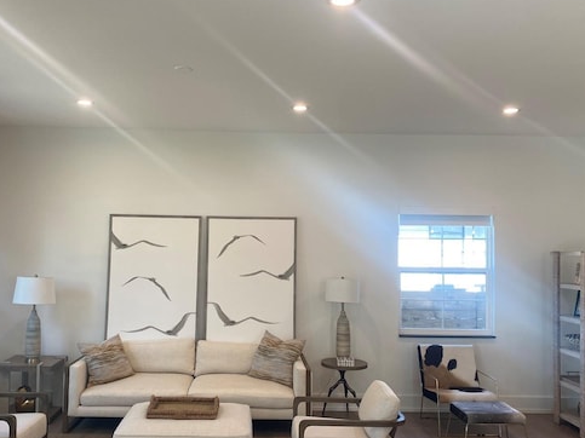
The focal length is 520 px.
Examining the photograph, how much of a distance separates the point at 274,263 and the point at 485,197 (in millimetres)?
2417

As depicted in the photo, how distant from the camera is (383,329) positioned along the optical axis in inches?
223

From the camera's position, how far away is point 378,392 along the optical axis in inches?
148

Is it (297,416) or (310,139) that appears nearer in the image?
(297,416)

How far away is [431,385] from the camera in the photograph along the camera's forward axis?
522 centimetres

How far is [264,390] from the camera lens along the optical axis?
4674mm

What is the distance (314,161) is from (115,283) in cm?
250

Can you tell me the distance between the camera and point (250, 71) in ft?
12.1

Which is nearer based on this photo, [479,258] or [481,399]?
[481,399]

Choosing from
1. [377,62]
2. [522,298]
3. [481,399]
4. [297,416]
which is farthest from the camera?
[522,298]

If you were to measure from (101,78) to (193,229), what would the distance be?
2070mm

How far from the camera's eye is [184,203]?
557 centimetres

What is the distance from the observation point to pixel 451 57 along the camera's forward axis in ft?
11.2

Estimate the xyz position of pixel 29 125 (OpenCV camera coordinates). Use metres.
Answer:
(-2.81, -1.00, 5.43)

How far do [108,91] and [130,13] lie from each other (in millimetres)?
1553

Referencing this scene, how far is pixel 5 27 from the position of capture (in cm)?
293

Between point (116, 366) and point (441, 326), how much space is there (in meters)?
3.47

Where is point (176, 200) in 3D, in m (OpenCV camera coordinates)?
(-1.26, -0.20, 5.57)

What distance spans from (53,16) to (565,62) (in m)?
3.15

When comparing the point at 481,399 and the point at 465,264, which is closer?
the point at 481,399

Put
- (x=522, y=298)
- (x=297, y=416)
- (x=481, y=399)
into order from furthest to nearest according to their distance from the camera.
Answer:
(x=522, y=298), (x=481, y=399), (x=297, y=416)

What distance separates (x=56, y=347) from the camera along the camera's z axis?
5.32 m

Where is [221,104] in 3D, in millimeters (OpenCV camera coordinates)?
(-627, -997, 4546)
